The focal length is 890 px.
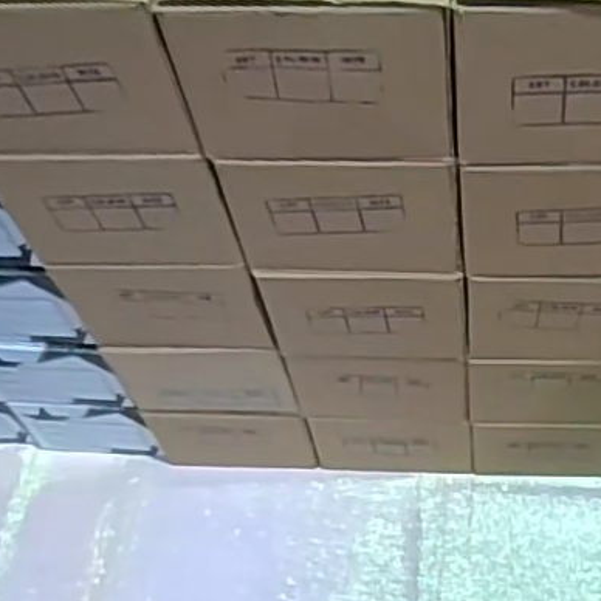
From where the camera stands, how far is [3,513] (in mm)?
854

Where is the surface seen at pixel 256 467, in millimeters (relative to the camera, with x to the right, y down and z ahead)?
(-39, 155, 827)

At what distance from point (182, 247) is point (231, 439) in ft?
0.882

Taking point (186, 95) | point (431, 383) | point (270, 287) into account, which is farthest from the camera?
point (431, 383)

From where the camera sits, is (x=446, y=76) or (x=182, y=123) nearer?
(x=446, y=76)

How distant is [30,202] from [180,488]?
1.149 feet

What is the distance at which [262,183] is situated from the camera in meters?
0.527

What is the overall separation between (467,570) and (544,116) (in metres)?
0.442

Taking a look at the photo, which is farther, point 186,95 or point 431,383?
point 431,383

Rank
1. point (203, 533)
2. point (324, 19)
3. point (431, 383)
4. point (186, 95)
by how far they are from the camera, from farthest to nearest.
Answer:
point (203, 533)
point (431, 383)
point (186, 95)
point (324, 19)

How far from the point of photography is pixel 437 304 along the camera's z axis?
59.1 centimetres

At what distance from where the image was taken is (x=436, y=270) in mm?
559

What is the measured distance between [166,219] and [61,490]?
1.286ft

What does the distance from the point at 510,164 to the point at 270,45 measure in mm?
140

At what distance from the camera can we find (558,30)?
1.338 feet

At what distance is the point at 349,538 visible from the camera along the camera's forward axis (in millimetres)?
779

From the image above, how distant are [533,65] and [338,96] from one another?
100 millimetres

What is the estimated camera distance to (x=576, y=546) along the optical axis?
0.735 metres

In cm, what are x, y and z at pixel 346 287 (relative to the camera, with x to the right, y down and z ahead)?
(3.2, -0.8, 59.6)

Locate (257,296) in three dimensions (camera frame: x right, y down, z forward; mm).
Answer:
(-27, -2, 615)

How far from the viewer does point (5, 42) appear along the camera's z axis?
0.468m

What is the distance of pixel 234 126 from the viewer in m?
0.491

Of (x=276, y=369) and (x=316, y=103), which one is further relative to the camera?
(x=276, y=369)
